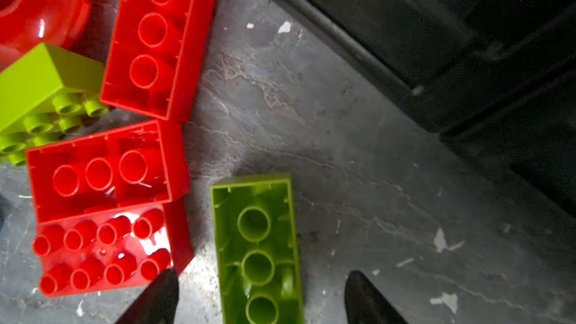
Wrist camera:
The green brick at pixel (251, 201) lies ahead of the gripper tips, along the gripper axis, by 18 mm.
To center the green brick at pixel (251, 201) on the tool axis, the gripper moves 3 mm left and 20 mm up.
